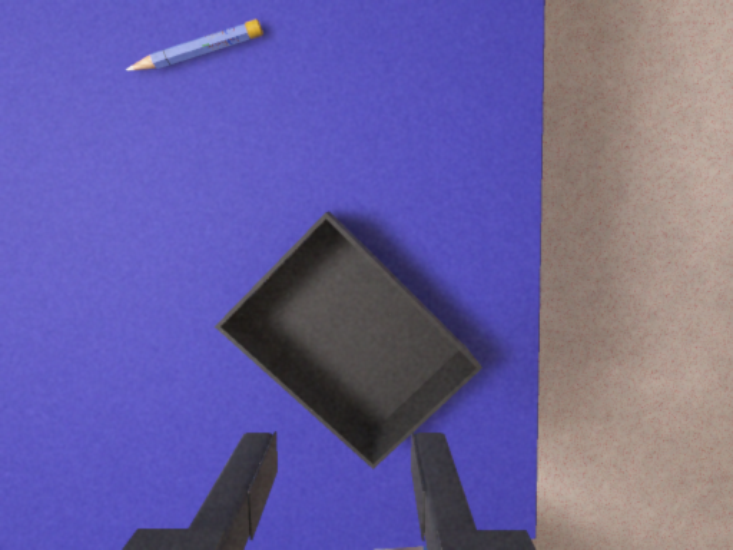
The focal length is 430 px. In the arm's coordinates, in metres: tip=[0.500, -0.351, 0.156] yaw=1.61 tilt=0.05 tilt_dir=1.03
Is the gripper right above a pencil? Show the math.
Pencil: pixel (201, 46)
Where the gripper would land: (349, 313)
Gap right in the image ≈ -0.100 m
Gap up in the image ≈ 0.194 m
Image right, in the arm's axes = (cos(yaw), sin(yaw)) = (cos(1.61), sin(1.61)) = (-0.039, 0.999)
Image up, in the arm's axes = (-sin(yaw), cos(yaw)) = (-0.999, -0.039)
Move = gap right × image right + gap up × image up = -0.100 × (-0.039, 0.999) + 0.194 × (-0.999, -0.039) = (-0.190, -0.107) m
Target = tip + move = (0.500, -0.351) + (-0.190, -0.107) = (0.310, -0.458) m
Distance to move = √((-0.190)² + (-0.107)²) = 0.218 m
Lined up (within 0.02 m)? 0.218 ≥ 0.02, so no
